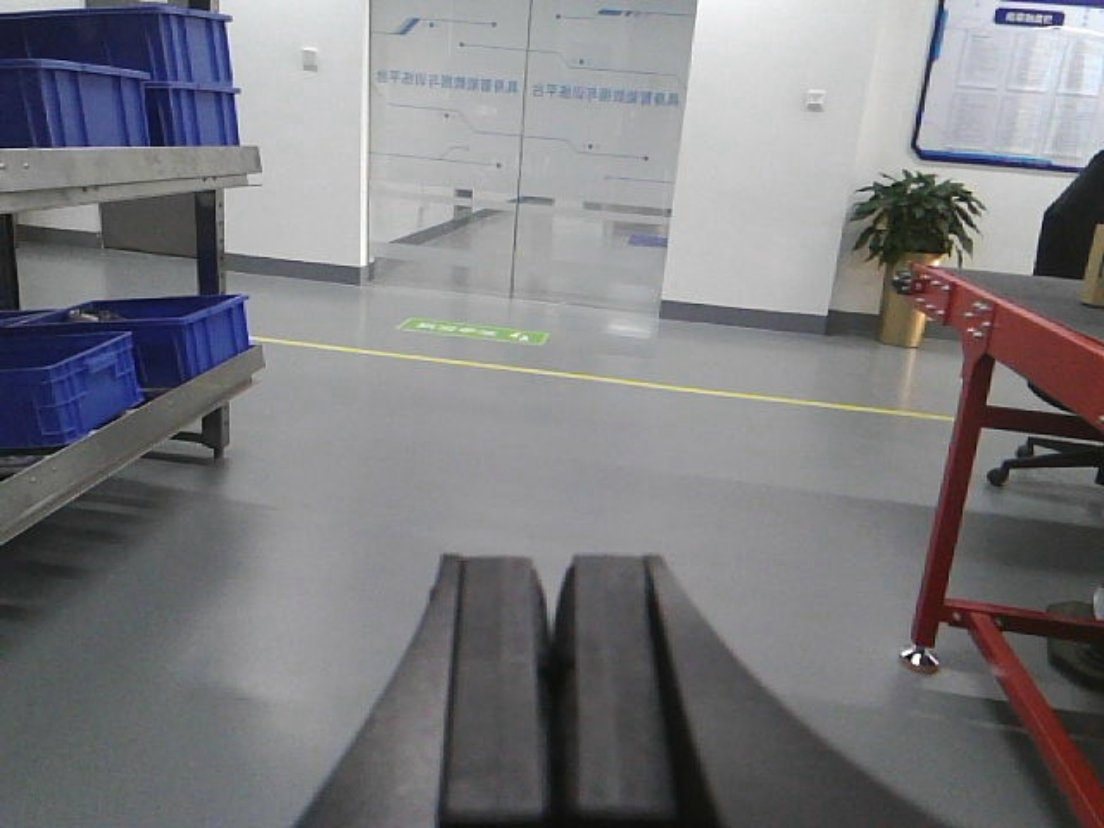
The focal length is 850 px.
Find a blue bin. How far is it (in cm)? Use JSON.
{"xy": [56, 102], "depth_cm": 149.5}
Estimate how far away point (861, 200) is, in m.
4.85
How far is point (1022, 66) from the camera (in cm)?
459.2
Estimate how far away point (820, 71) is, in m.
4.57
